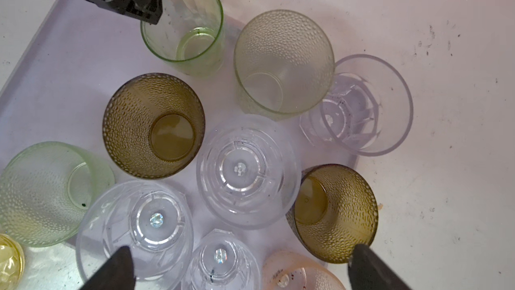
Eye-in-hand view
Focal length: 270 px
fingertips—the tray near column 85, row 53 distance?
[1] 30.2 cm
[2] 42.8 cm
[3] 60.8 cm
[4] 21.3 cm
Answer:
[1] 30.2 cm
